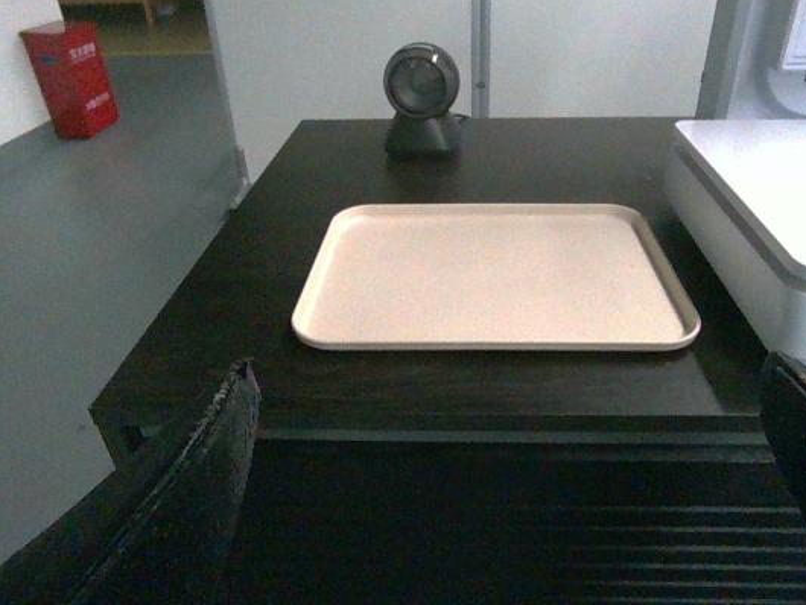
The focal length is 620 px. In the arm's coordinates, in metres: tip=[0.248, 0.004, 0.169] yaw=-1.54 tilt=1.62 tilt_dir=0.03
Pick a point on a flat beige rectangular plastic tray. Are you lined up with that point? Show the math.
Flat beige rectangular plastic tray: at (496, 277)
Spot straight below the gripper: below the picture
Error right in the picture ≈ 0.033 m
Error up in the picture ≈ 0.375 m
Picture right, in the arm's axes = (cos(yaw), sin(yaw)) = (cos(-1.54), sin(-1.54)) = (0.031, -1.000)
Picture up, in the arm's axes = (-sin(yaw), cos(yaw)) = (1.000, 0.031)
Move = error right · picture right + error up · picture up = 0.033 · (0.031, -1.000) + 0.375 · (1.000, 0.031) = (0.376, -0.021) m
New position = tip + move = (0.248, 0.004) + (0.376, -0.021) = (0.624, -0.017) m
Length of the move = √(0.376² + (-0.021)²) = 0.377 m
Lined up (within 0.02 m)? 0.377 ≥ 0.02, so no
